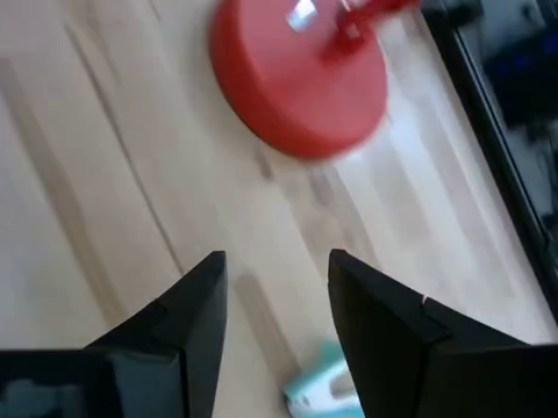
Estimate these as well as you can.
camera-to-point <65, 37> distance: 19 centimetres
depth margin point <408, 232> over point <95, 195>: 13 centimetres
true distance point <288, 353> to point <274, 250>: 6 centimetres
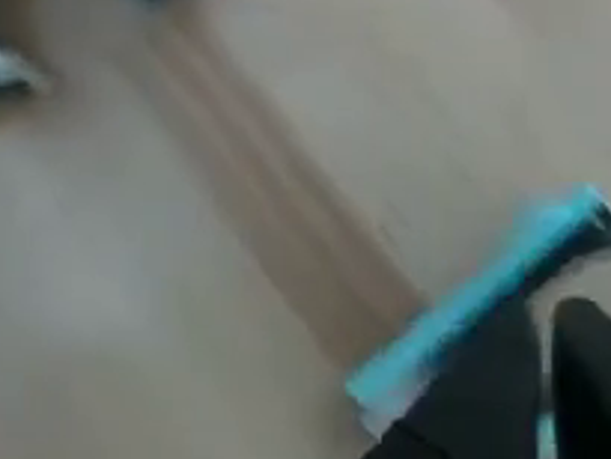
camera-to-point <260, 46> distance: 18 centimetres
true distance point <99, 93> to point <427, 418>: 11 centimetres
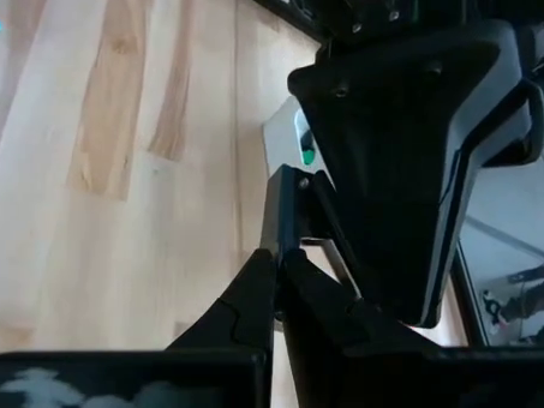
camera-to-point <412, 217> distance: 12 centimetres
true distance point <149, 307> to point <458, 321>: 42 centimetres
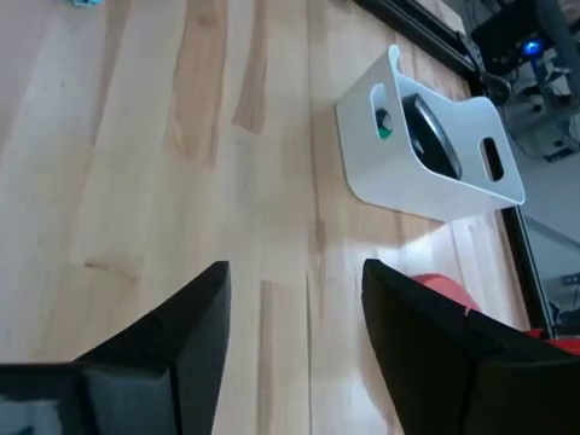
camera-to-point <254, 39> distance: 39 centimetres
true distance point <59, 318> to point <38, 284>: 2 centimetres
